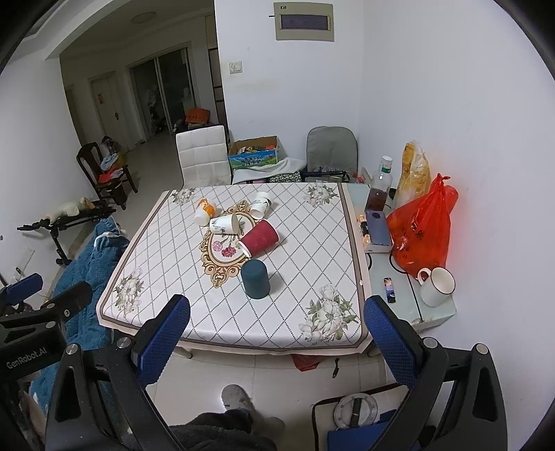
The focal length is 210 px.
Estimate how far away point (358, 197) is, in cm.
88.3
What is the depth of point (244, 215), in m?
0.77
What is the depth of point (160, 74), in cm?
289.5
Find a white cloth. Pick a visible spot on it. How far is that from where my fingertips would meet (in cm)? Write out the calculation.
Where the fingertips would meet: at (277, 295), depth ≈ 12.9 cm
White cloth: at (288, 165), depth ≈ 135.0 cm
Ahead = object depth − fingertip depth = 135.0 − 12.9 = 122.1 cm
Right of the fingertips ≈ 7.8 cm
Down from the fingertips ≈ -50.3 cm
Total distance = √(ahead² + right² + down²) = √(122.1² + 7.8² + (-50.3)²) = 132.3 cm
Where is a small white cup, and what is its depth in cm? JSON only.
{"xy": [438, 285], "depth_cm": 49.6}
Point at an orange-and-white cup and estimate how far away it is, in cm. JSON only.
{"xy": [205, 212], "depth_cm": 74.4}
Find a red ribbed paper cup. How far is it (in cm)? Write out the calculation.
Pixel: (263, 237)
Edge pixels: (243, 250), (273, 228)
Apparent size = √((273 − 243)² + (250 − 228)²) = 37 px
Physical size ≈ 11.3 cm
Depth = focal length × physical size / apparent size = 210 × 11.3 / 37 = 64.1 cm
